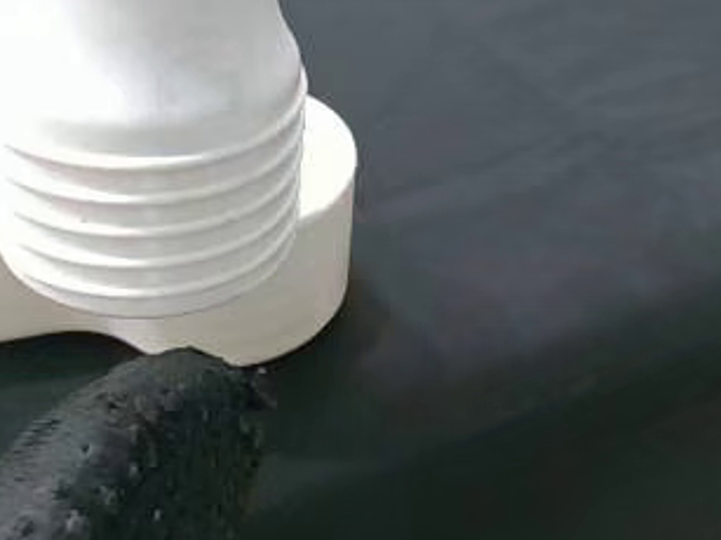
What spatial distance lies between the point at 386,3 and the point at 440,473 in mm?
173

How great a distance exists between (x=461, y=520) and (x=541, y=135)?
10.9 centimetres

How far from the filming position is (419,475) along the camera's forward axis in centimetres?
17.7

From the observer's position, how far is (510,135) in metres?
0.249

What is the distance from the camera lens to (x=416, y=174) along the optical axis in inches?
9.21

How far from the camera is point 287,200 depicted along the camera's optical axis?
167 mm

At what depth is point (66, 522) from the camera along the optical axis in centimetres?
6.7

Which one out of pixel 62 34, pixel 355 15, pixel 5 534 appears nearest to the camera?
pixel 5 534

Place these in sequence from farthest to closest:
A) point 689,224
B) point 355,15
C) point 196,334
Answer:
point 355,15, point 689,224, point 196,334

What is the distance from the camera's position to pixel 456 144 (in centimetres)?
24.5

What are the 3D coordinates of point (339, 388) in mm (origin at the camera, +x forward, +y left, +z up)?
(185, 3, -23)

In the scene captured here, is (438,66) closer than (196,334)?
No

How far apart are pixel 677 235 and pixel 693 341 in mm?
34

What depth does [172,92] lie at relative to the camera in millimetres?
140

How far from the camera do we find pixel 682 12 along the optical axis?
1.014 ft

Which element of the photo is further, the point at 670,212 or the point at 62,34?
the point at 670,212

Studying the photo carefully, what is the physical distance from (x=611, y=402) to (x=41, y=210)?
114 mm

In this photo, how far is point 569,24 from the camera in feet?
0.979

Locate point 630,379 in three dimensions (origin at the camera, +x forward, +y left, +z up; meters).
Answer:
(0.193, -0.056, -0.023)

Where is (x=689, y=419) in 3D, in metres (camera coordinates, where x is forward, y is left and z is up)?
(0.206, -0.074, -0.033)

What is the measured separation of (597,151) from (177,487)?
0.616ft

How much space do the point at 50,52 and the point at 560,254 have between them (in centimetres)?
11.9

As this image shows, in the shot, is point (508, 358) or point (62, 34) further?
point (508, 358)
